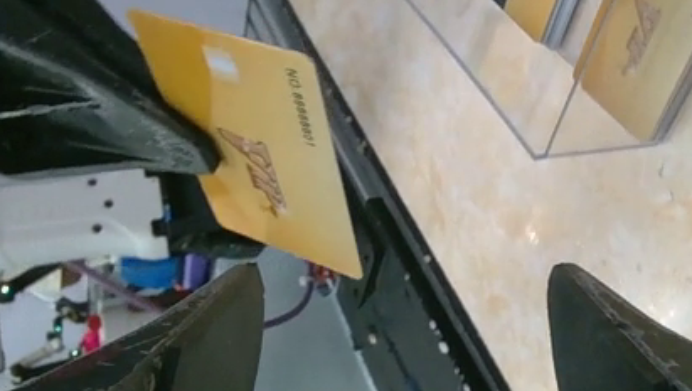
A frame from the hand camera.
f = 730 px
### From where this photo was taken, how far away is the orange credit card at (250, 149)?
19.9 centimeters

### Give the depth of the spot at pixel (394, 299) relative to the camera.
55.0 centimeters

### Now find how far the orange credit card at (250, 149) is from the spot at pixel (539, 71).
21.8 centimeters

